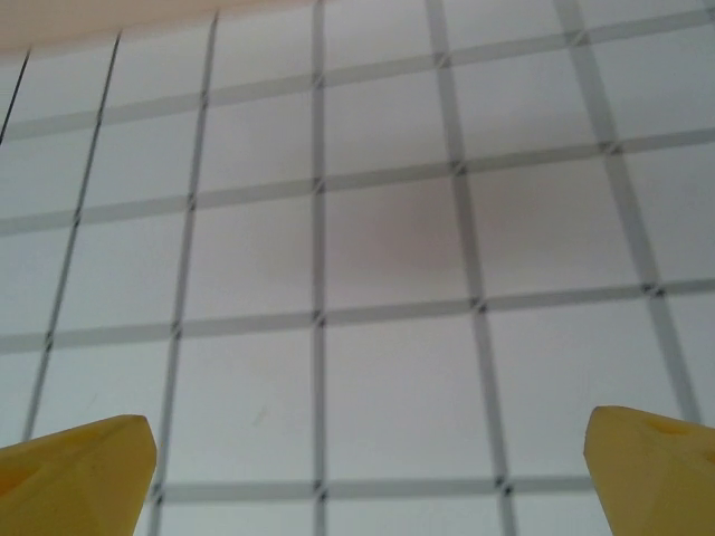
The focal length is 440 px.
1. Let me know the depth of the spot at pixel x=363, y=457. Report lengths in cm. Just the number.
24.9
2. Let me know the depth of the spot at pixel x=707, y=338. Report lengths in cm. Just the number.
24.0
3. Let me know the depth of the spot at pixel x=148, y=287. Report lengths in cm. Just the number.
31.4
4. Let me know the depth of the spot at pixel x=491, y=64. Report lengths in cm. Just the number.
33.3
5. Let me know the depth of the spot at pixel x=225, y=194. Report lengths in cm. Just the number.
33.1
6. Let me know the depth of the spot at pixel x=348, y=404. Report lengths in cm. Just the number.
26.1
